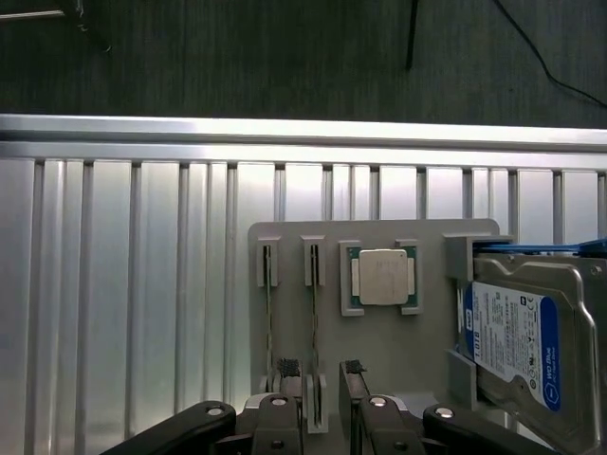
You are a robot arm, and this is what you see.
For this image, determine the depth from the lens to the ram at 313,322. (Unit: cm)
29.5 centimeters
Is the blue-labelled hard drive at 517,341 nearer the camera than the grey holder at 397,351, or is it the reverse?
the blue-labelled hard drive
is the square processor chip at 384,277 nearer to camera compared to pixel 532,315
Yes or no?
no
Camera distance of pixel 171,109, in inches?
45.1 inches
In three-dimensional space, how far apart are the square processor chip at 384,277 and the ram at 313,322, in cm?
6.6 centimeters
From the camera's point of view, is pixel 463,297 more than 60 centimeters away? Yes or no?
no
